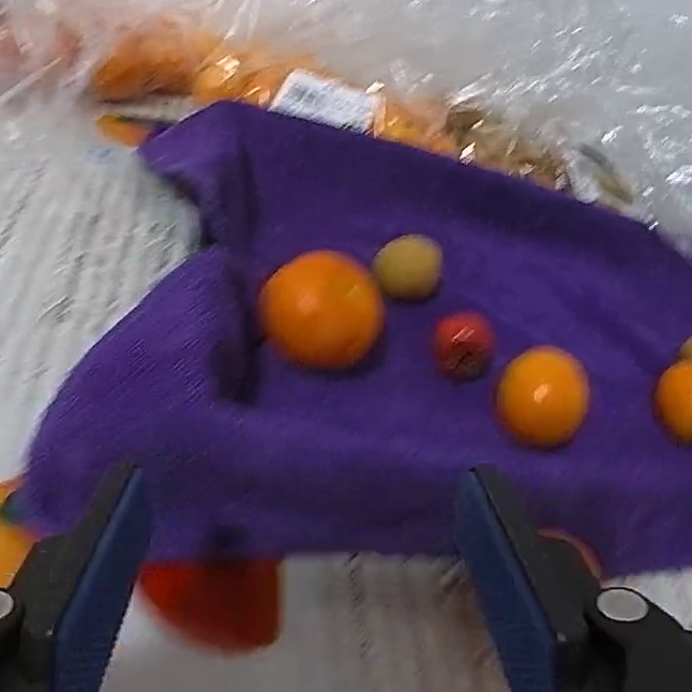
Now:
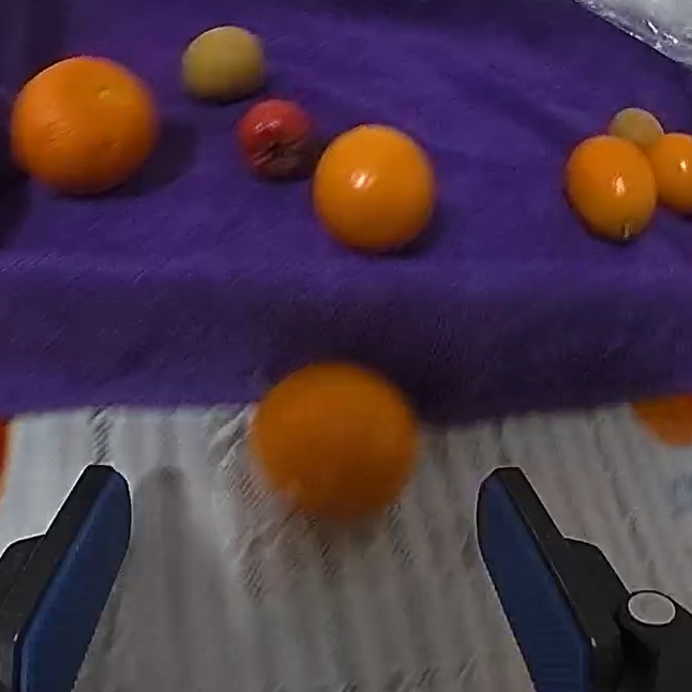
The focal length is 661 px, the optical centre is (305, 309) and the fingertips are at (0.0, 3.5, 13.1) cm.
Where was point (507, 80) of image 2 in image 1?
[604, 303]
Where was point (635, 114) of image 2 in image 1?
out of view
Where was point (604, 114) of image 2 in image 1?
[677, 336]
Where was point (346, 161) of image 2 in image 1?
[530, 376]
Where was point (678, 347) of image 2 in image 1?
out of view
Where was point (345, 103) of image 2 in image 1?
[493, 315]
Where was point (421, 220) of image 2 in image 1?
[575, 426]
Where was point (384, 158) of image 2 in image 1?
[557, 376]
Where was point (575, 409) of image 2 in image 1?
[670, 570]
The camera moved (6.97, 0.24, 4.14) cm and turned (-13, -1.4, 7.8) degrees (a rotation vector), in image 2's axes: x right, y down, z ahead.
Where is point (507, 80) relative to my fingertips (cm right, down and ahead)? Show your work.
In image 1: (604, 303)
Lens distortion: too large to triangulate
Estimated depth ≈ 26.8 cm
Right of the camera ≈ 8.8 cm
Down from the camera ≈ -10.0 cm
From the fingertips = (right, down, depth) - fingertips = (8.8, -10.0, 26.8) - (0.0, 3.5, 13.1) = (8.8, -13.5, 13.7) cm
Is that point where the fingertips would close? no
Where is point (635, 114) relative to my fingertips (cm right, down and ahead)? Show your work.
In image 1: out of view, so can't triangulate
Estimated depth ≈ 24.0 cm
Right of the camera ≈ 13.7 cm
Down from the camera ≈ -8.1 cm
From the fingertips = (right, down, depth) - fingertips = (13.7, -8.1, 24.0) - (0.0, 3.5, 13.1) = (13.7, -11.6, 10.9) cm
Is that point where the fingertips would close? no
